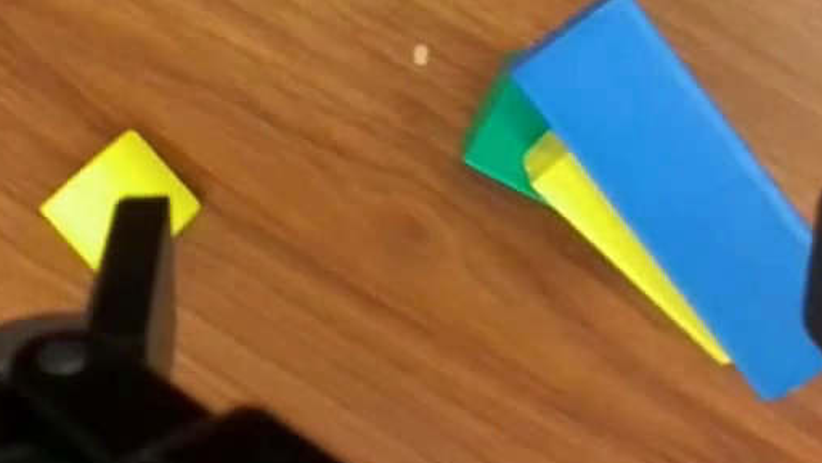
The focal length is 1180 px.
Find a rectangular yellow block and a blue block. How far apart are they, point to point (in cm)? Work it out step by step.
Rectangular yellow block: pixel (565, 187), depth ≈ 28.4 cm
Blue block: pixel (623, 103), depth ≈ 26.1 cm
Difference across the image ≈ 2.2 cm
Depth difference = 28.4 − 26.1 = 2.3 cm
Straight-line distance = √(difference across the image² + depth difference²) = √(2.2² + 2.3²) = 3.2 cm
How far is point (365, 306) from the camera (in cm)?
35.6
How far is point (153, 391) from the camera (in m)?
0.109
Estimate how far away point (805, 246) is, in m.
0.260
